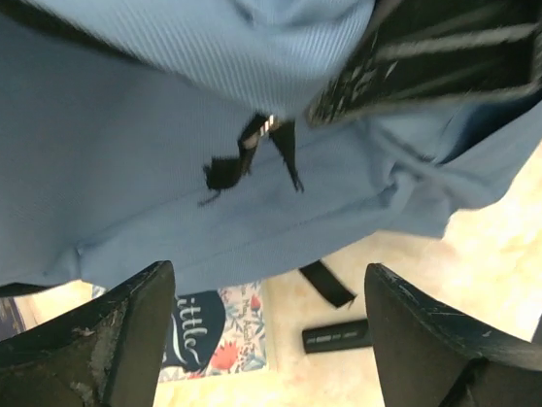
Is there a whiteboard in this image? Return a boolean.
false
